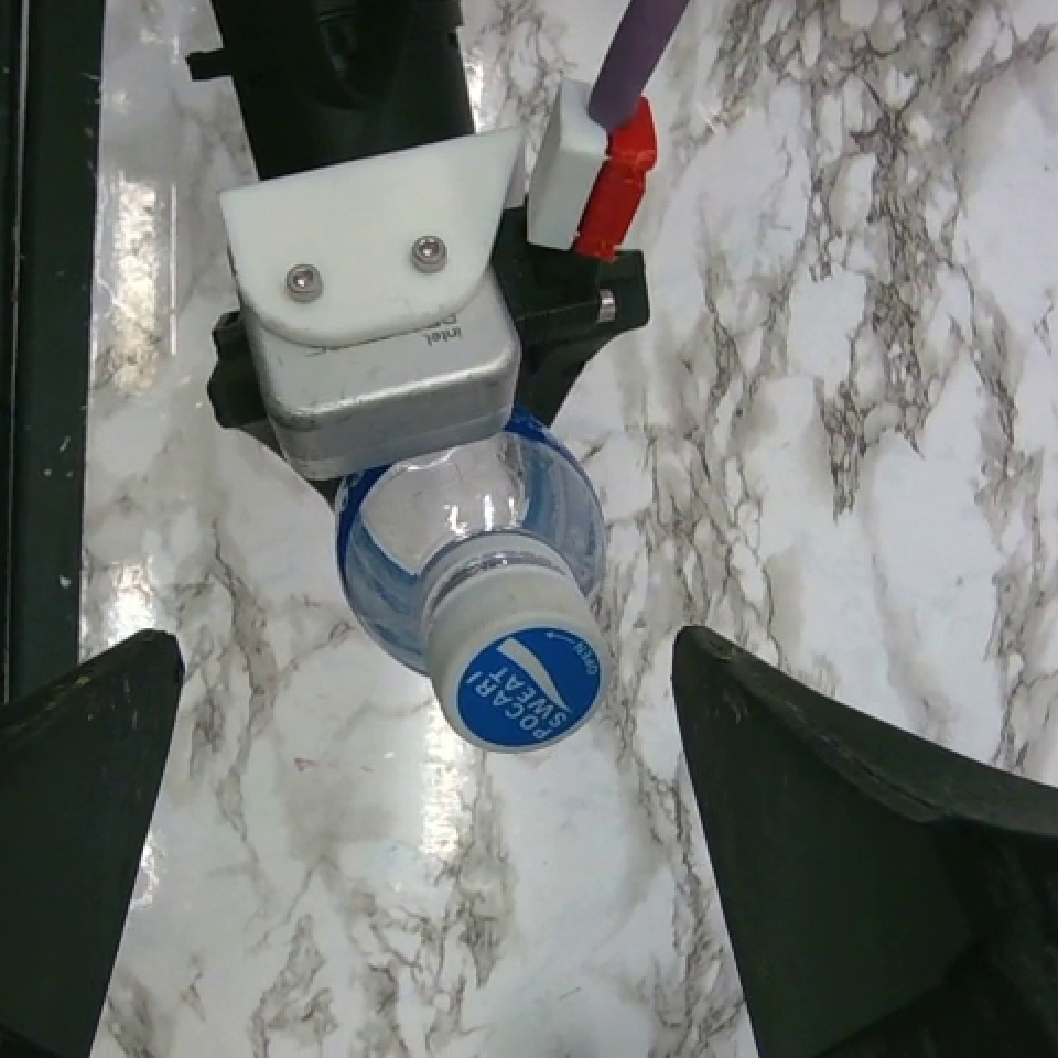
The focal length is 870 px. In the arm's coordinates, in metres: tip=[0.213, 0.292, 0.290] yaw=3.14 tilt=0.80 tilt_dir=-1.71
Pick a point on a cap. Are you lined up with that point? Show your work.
Cap: at (519, 660)
Spot straight below the gripper: (422, 647)
Gap right in the image ≈ 0.015 m
Gap up in the image ≈ 0.000 m
Image right, in the arm's axes = (cos(yaw), sin(yaw)) = (cos(3.14), sin(3.14)) = (-1.000, 0.002)
Image up, in the arm's axes = (-sin(yaw), cos(yaw)) = (-0.002, -1.000)
Move = gap right · image right + gap up · image up = 0.015 · (-1.000, 0.002) + 0.000 · (-0.002, -1.000) = (-0.015, 0.000) m
Target = tip + move = (0.213, 0.292) + (-0.015, 0.000) = (0.198, 0.292) m
Length of the move = √((-0.015)² + 0.000²) = 0.015 m
Lined up (within 0.02 m)? 0.015 < 0.02, so yes
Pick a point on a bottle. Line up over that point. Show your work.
Bottle: at (468, 545)
Spot straight below the gripper: (422, 647)
Gap right in the image ≈ 0.010 m
Gap up in the image ≈ 0.017 m
Image right, in the arm's axes = (cos(yaw), sin(yaw)) = (cos(3.14), sin(3.14)) = (-1.000, 0.002)
Image up, in the arm's axes = (-sin(yaw), cos(yaw)) = (-0.002, -1.000)
Move = gap right · image right + gap up · image up = 0.010 · (-1.000, 0.002) + 0.017 · (-0.002, -1.000) = (-0.010, -0.017) m
Target = tip + move = (0.213, 0.292) + (-0.010, -0.017) = (0.203, 0.275) m
Length of the move = √((-0.010)² + (-0.017)²) = 0.01972 m
Lined up to begin with (within 0.02 m)? 0.01972 < 0.02, so yes
